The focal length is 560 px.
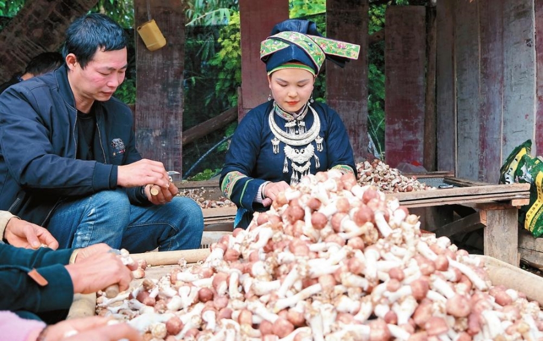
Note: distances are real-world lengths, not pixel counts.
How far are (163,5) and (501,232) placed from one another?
336 centimetres

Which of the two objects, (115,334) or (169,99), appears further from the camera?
(169,99)

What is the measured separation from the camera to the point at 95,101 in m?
2.78

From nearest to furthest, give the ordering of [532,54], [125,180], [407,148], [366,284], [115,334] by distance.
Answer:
[115,334] < [366,284] < [125,180] < [532,54] < [407,148]

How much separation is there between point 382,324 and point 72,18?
3956 millimetres

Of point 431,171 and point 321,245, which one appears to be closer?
point 321,245

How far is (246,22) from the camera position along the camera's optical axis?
4902 mm

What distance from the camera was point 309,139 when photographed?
10.3 feet

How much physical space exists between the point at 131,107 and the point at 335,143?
8.35ft

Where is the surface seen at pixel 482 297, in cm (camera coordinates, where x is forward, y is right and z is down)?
(158, 60, 36)

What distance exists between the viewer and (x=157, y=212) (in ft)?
9.22

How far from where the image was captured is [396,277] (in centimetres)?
151

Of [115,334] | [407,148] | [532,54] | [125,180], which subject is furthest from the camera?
[407,148]

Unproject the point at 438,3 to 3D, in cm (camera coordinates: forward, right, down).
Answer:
(544, 163, -164)

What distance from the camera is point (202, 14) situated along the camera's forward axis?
8516 millimetres

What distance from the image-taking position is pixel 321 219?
5.56 ft

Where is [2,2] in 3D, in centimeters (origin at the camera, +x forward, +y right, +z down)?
(723, -349, -219)

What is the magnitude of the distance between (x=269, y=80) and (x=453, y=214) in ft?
10.7

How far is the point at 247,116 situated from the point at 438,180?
2.64 m

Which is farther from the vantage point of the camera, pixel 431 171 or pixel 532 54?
pixel 431 171

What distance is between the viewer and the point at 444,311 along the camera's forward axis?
57.7 inches

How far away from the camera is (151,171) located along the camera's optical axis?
251 centimetres

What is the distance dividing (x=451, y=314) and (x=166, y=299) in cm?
91
